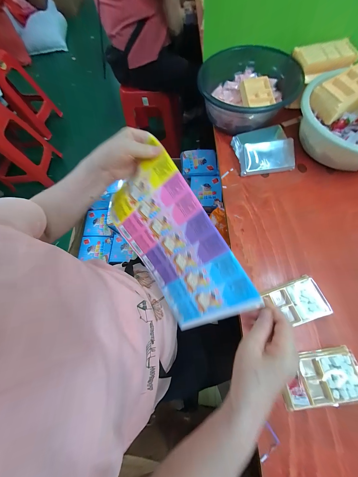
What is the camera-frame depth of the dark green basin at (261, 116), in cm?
47.3
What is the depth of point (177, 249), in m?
0.301
